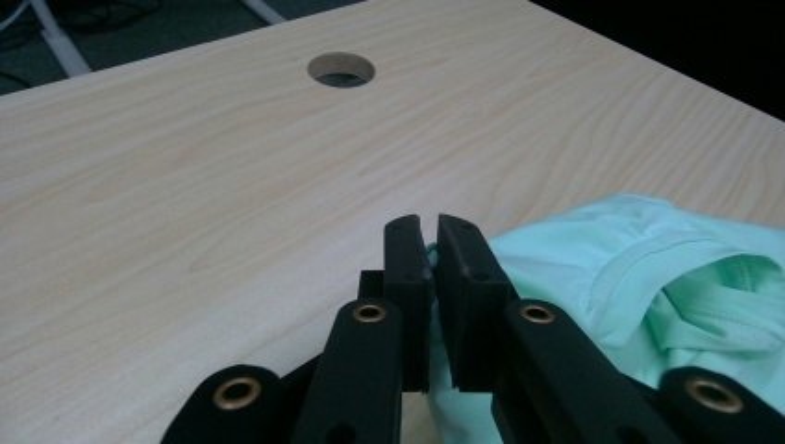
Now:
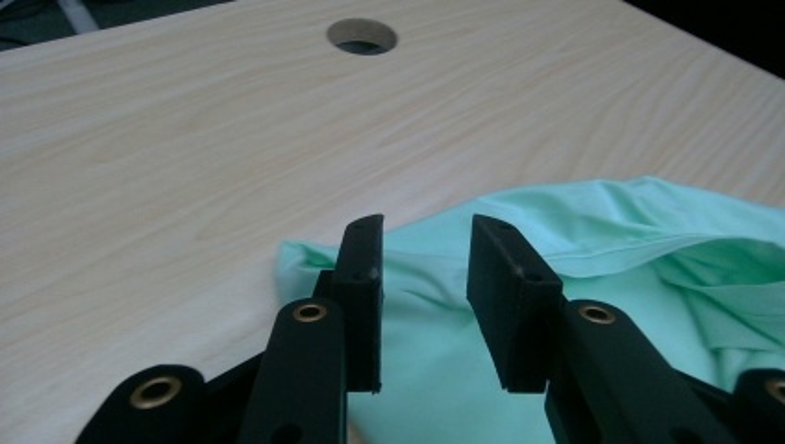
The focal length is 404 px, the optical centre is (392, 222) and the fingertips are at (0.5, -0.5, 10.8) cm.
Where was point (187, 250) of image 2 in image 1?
[181, 282]
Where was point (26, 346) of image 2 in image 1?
[30, 381]
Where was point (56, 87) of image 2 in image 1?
[50, 130]
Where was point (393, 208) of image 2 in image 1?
[375, 233]
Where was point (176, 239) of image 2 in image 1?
[170, 272]
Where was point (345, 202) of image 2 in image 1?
[329, 230]
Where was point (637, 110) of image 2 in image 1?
[601, 130]
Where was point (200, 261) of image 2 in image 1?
[194, 292]
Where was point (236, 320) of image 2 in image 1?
[229, 347]
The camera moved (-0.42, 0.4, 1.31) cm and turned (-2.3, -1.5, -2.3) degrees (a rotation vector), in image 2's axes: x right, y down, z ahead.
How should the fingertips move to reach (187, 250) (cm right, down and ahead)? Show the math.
Same point in image 1: (181, 282)
Lens distortion: small
Corrected for the turn = (181, 282) rotated by (2.3, 1.5, 2.3) degrees = (193, 257)
Parallax in y = 257 - 250 = 7 px, too small to triangulate
Estimated depth ≈ 16.5 cm
Right of the camera = (x - centre x) * depth / focal length = (187 - 392) * 16.5 / 404 = -8.4 cm
Down from the camera = (y - centre y) * depth / focal length = (250 - 222) * 16.5 / 404 = 1.1 cm
From the fingertips = (right, down, depth) - fingertips = (-8.4, 1.1, 16.5) - (0.5, -0.5, 10.8) = (-8.9, 1.6, 5.7) cm
Between the fingers? no
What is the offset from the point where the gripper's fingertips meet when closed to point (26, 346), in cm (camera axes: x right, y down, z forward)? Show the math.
Same point in image 1: (30, 381)
Lens distortion: small
Corrected for the turn = (30, 381) rotated by (2.3, 1.5, 2.3) degrees = (48, 345)
Parallax in x = 48 - 26 = 22 px
Pixels from centre = 48 - 392 = -344 px
Depth = (focal length * move right - pixels from centre * move ahead) / parallax = (404 * (-0.42) - (-344) * 1.31) / 22 = (-169.68 - (-450.64)) / 22 = 280.96 / 22 = 12.8 cm
Right of the camera = (x - centre x) * depth / focal length = (26 - 392) * 12.8 / 404 = -11.6 cm
Down from the camera = (y - centre y) * depth / focal length = (346 - 222) * 12.8 / 404 = 3.9 cm
From the fingertips = (right, down, depth) - fingertips = (-11.6, 3.9, 12.8) - (0.5, -0.5, 10.8) = (-12.1, 4.4, 2.0) cm
Between the fingers? no
